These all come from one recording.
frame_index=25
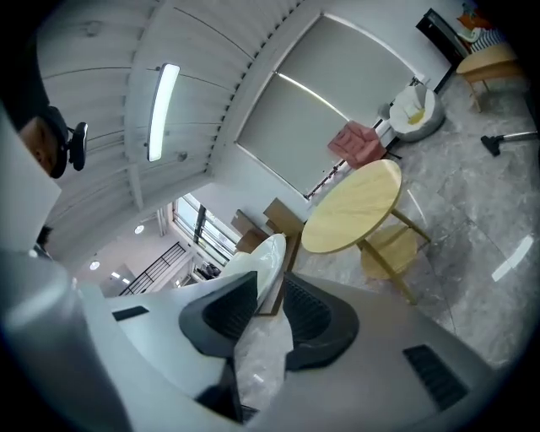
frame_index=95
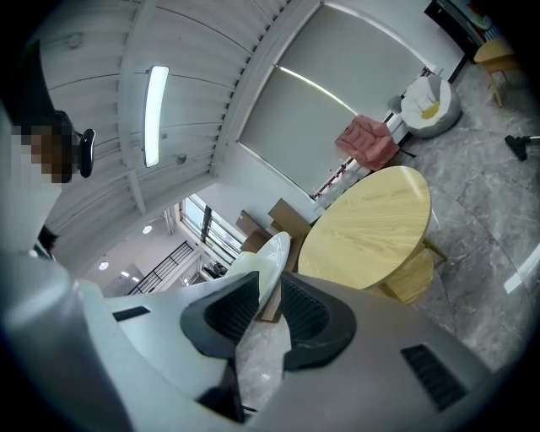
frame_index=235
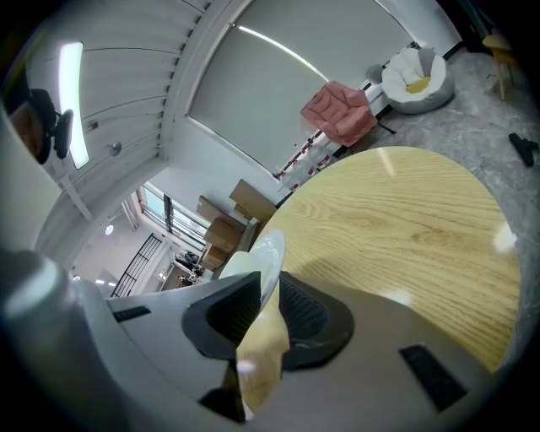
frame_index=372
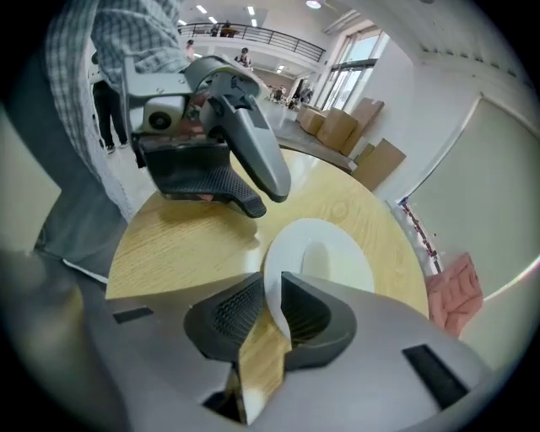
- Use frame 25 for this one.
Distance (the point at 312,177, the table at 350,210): 2.17 meters
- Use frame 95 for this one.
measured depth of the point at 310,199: 2.47 meters
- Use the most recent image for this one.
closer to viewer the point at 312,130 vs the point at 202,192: the point at 202,192
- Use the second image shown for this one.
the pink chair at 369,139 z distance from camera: 1.38 meters
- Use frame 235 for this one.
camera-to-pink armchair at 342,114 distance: 1.16 meters
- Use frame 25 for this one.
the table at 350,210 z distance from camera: 0.45 meters
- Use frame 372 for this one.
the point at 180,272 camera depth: 0.09 meters
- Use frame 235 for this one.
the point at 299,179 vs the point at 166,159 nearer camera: the point at 299,179
